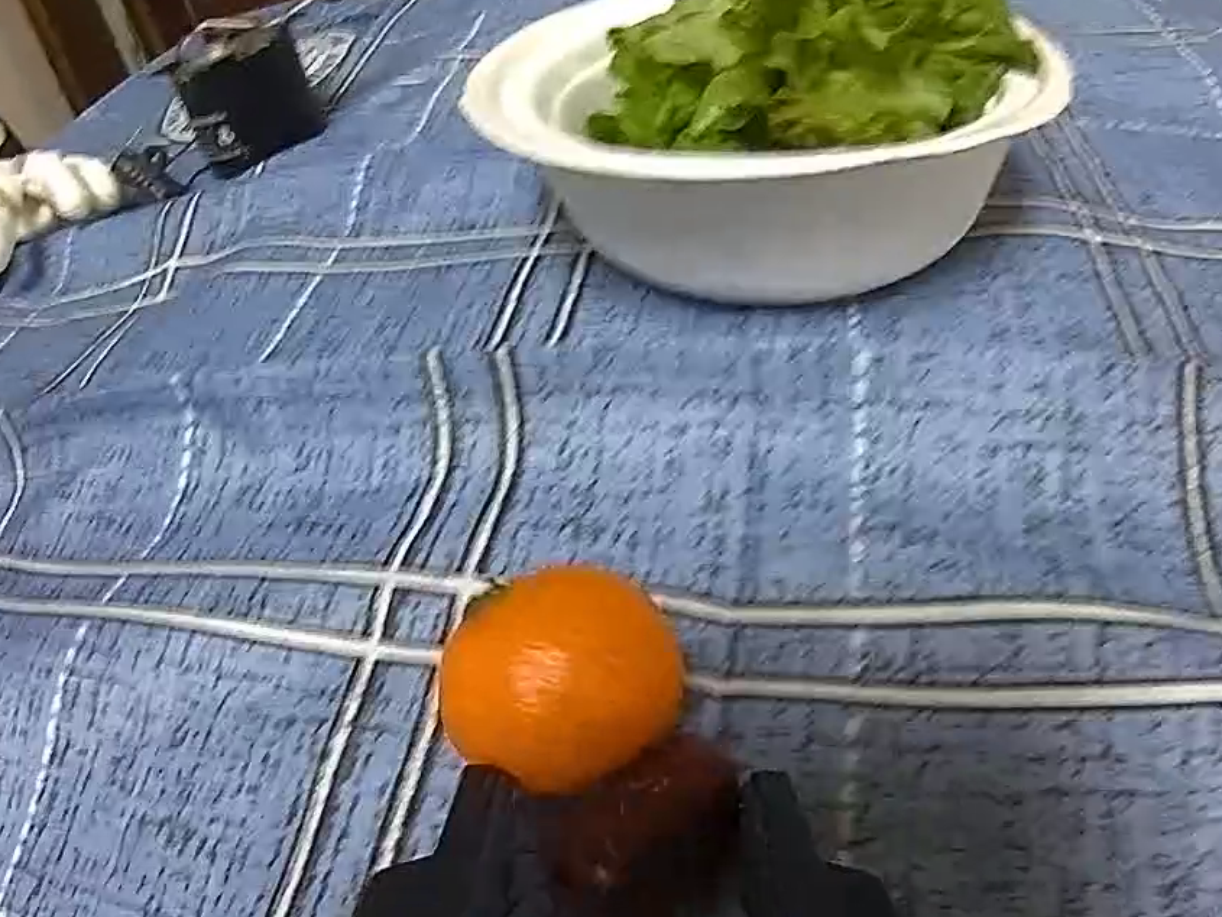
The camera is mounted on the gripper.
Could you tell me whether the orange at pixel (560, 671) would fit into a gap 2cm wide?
No.
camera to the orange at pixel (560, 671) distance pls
11.4cm.
